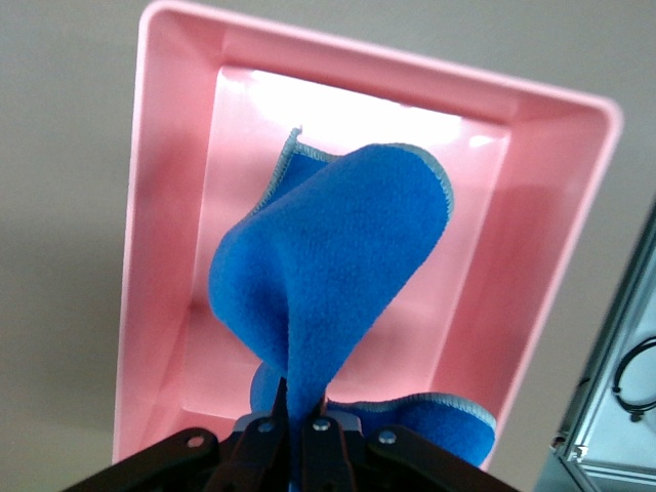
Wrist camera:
Prompt: How far does the camera sit from the pink bin at (369, 63) in centimetres? Leave out the unit.
Response: 21.2

Prompt: The blue cloth at (328, 267) or the surface at (120, 277): which one is nearer the camera?
Response: blue cloth at (328, 267)

Prompt: Measure how far the blue cloth at (328, 267) and the pink bin at (369, 63) are from each other. Answer in centimetres. Leave out the unit.
Response: 13.4

Prompt: How far back from the lens is the surface at (353, 149) in centimetres? Leave out the unit.
Response: 29.8

Prompt: For this image, determine the depth of the surface at (550, 169). Answer in centimetres. Leave out the unit.
Response: 24.1

